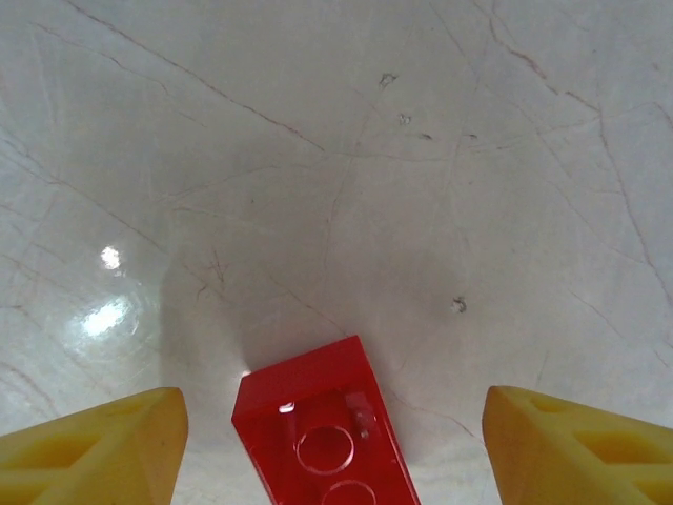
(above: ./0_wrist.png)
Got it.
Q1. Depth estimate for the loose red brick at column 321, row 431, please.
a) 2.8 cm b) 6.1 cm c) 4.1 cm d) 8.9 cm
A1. d) 8.9 cm

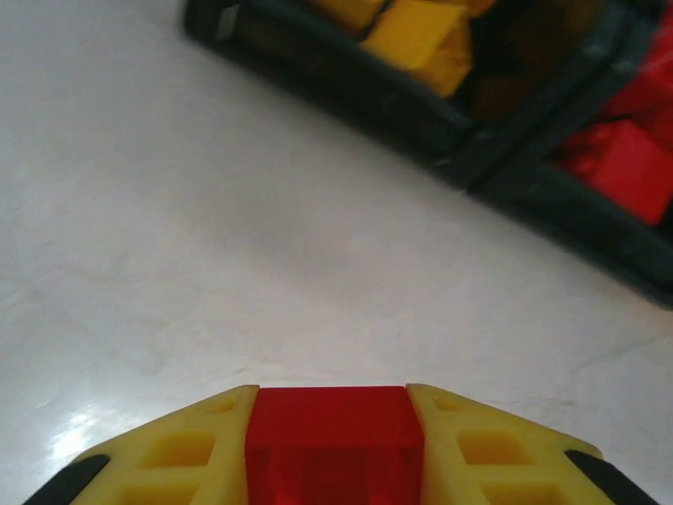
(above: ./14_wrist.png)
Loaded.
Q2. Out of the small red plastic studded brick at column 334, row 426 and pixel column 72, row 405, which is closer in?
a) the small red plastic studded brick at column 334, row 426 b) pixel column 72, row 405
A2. a) the small red plastic studded brick at column 334, row 426

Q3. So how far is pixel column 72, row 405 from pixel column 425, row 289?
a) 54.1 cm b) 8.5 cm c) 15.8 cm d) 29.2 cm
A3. c) 15.8 cm

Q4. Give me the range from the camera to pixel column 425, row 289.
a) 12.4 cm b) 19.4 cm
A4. b) 19.4 cm

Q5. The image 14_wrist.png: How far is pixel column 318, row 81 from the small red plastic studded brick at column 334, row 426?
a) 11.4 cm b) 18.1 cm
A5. a) 11.4 cm

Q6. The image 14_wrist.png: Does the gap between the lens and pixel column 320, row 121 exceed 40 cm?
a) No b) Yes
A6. a) No

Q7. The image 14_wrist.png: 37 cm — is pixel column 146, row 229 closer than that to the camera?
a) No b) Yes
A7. b) Yes

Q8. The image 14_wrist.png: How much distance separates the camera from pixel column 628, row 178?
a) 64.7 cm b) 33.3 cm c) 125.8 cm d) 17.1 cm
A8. d) 17.1 cm

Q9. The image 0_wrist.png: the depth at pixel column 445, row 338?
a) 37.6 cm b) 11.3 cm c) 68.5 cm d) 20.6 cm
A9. b) 11.3 cm

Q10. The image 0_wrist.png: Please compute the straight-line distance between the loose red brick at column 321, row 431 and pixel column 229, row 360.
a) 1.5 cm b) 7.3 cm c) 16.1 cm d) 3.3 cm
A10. d) 3.3 cm

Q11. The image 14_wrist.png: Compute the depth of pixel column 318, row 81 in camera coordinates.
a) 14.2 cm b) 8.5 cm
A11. a) 14.2 cm

